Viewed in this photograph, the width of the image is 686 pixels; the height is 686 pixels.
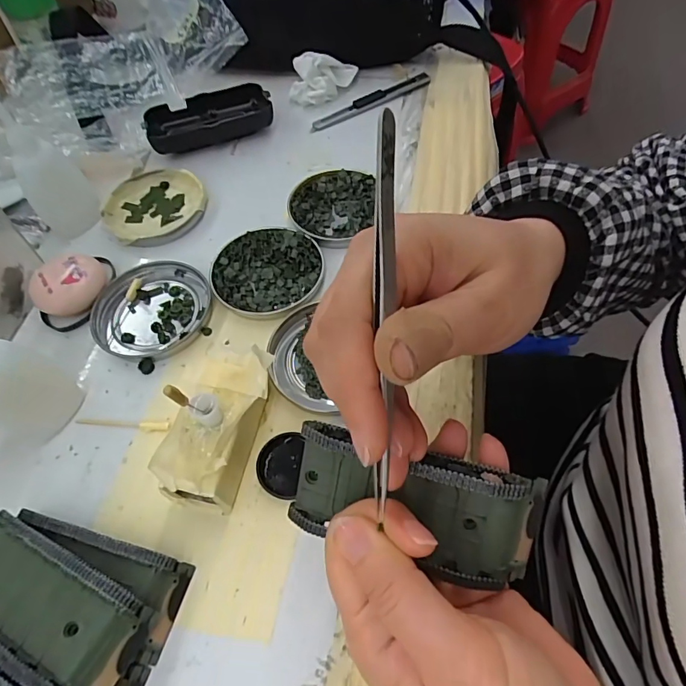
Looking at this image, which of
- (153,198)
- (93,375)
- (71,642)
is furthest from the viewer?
(153,198)

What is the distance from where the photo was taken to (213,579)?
22.8 cm

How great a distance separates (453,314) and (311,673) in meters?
0.176

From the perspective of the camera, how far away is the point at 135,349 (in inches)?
11.90

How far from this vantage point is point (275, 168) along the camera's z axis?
406 mm

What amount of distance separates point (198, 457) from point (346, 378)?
0.123 meters

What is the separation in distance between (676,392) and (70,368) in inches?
13.22

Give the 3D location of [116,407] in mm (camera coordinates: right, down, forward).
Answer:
(-139, 40, 282)

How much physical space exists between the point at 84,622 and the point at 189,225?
26.5 centimetres

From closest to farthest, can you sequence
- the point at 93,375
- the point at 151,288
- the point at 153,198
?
the point at 93,375, the point at 151,288, the point at 153,198

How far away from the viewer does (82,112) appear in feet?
1.358

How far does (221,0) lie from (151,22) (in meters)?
0.123

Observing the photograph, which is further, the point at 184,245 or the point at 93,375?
the point at 184,245

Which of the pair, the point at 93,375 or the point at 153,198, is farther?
the point at 153,198

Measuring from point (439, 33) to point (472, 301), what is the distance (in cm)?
43.8

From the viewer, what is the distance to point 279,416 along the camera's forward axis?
0.270 meters

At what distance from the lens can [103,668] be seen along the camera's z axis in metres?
0.193

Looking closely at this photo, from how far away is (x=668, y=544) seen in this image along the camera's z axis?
176 millimetres

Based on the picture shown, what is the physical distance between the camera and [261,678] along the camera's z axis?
0.206 m

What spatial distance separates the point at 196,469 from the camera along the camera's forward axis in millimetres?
223

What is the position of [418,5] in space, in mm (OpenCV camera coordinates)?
(75, -339, 459)

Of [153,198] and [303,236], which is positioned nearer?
[303,236]

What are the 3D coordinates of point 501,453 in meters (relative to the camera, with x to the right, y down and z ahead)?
(0.063, 0.044, 0.182)
